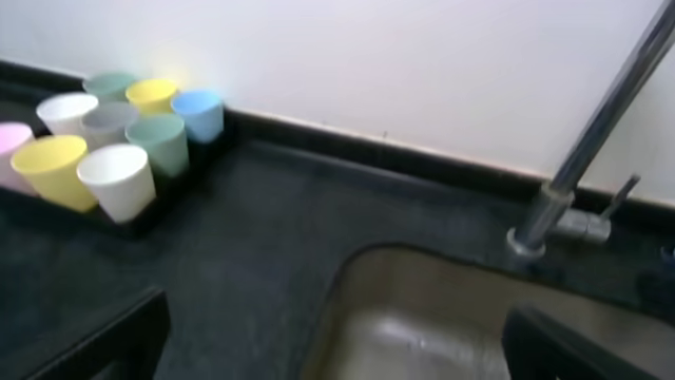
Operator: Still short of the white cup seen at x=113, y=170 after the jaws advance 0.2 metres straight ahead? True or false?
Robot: True.
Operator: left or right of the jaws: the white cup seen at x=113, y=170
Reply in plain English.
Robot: My answer: left.
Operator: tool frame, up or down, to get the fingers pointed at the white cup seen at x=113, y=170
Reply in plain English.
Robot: You'd move down.
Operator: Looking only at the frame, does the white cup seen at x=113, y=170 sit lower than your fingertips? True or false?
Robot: False.
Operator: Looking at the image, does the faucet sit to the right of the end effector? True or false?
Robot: True.
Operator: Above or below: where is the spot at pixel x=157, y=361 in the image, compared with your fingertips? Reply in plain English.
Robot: In the image, the spot at pixel x=157, y=361 is below the fingertips.
